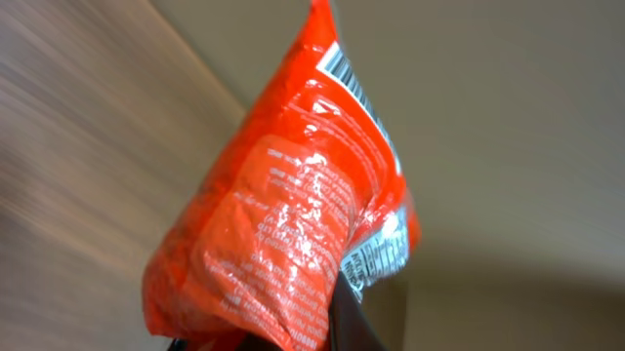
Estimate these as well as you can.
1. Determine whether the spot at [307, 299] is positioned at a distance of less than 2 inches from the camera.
No
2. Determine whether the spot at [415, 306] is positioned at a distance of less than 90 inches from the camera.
Yes
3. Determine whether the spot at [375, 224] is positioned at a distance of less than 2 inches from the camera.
No
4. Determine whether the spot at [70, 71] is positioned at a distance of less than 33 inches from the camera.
Yes
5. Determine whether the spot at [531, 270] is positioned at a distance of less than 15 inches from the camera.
No
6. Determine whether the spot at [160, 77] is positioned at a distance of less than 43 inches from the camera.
Yes
